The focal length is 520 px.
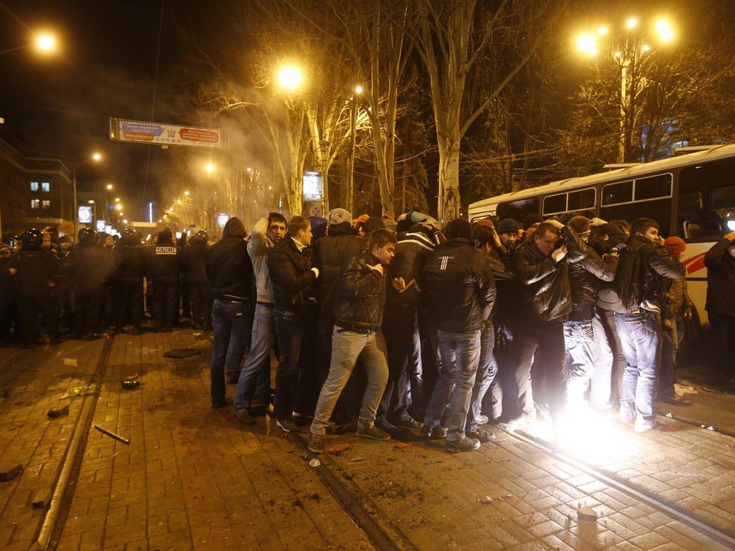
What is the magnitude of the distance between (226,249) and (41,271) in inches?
210

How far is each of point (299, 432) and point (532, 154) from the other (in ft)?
74.6

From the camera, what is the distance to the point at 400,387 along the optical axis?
17.5 feet

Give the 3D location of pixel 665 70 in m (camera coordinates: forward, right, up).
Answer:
(14.75, 8.50, 5.85)

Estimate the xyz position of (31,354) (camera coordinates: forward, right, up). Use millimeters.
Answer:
(8773, -5670, -1341)

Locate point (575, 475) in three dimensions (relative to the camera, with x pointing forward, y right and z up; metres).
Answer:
(4.27, 1.71, -1.65)

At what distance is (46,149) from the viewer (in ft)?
174

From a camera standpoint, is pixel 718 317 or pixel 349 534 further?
pixel 718 317

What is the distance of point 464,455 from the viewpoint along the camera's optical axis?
4700mm

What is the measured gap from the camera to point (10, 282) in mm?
9276

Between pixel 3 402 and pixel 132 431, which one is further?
pixel 3 402

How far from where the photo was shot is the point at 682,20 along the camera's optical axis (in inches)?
571

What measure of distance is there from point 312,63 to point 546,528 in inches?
627

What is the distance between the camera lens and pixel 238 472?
4.34 m

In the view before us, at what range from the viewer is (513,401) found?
5556 mm

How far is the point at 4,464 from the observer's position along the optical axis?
14.9 feet

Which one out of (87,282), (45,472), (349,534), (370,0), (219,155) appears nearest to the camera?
(349,534)

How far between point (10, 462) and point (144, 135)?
2049 centimetres

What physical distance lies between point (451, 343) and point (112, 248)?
8.49 metres

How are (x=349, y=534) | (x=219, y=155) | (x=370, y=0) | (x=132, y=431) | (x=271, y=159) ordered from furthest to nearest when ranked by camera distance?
(x=219, y=155) > (x=271, y=159) > (x=370, y=0) > (x=132, y=431) > (x=349, y=534)

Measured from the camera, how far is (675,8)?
563 inches

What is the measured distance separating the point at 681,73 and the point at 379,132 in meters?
8.79

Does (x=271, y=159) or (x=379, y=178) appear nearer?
(x=379, y=178)
